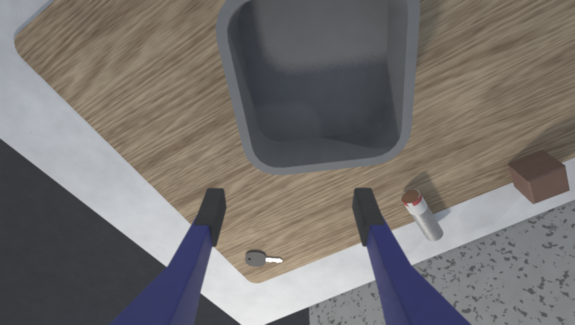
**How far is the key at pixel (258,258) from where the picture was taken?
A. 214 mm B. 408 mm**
B

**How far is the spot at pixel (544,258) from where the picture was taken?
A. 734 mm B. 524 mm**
B

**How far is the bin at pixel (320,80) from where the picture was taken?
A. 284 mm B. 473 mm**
A

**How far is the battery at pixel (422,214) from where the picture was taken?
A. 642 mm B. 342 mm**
B

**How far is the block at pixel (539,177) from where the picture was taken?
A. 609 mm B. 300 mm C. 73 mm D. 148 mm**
B

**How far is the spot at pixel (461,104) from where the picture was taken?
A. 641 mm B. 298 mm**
B

